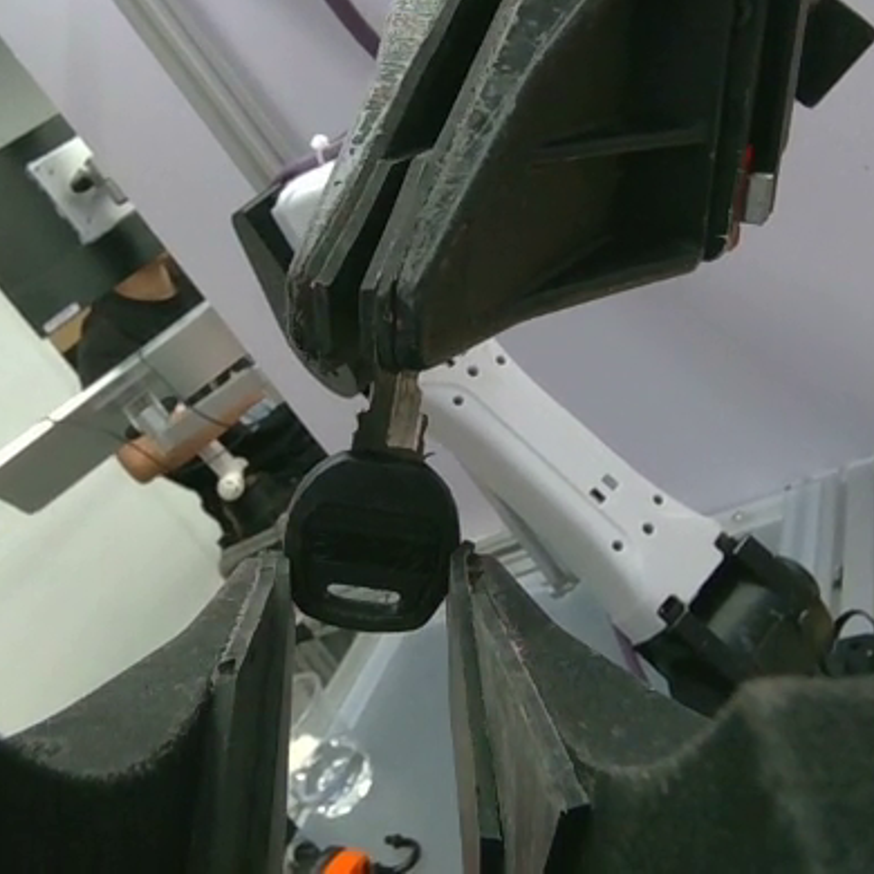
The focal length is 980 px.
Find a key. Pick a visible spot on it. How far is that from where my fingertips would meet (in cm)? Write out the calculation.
Where the fingertips would meet: at (370, 587), depth ≈ 14.6 cm
Key: at (373, 538), depth ≈ 14.3 cm
Ahead = object depth - fingertip depth = 14.3 - 14.6 = -0.3 cm
Right of the fingertips ≈ 0.0 cm
Down from the fingertips ≈ -0.8 cm
Distance = √(ahead² + right² + down²) = √((-0.3)² + 0.0² + (-0.8)²) = 0.9 cm
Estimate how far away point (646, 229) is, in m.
0.18
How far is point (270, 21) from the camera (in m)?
0.76
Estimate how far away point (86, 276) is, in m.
1.20
